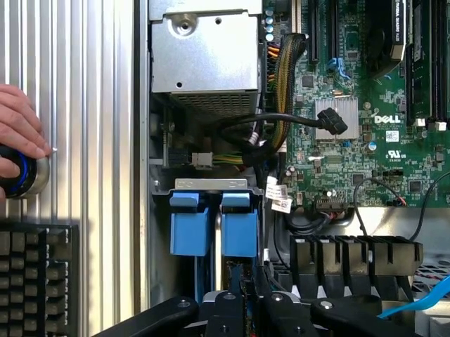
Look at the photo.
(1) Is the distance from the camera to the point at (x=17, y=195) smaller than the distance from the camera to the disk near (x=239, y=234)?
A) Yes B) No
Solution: B
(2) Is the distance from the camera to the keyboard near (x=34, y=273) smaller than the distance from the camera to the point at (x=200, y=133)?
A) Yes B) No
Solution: B
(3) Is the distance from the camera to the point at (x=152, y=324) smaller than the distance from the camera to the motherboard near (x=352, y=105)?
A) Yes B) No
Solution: A
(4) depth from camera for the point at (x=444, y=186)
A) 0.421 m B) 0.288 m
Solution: B
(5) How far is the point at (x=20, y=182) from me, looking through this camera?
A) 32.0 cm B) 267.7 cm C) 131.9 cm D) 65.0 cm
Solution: A
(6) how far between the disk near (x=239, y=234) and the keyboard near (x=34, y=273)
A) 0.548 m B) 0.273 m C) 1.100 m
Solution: B
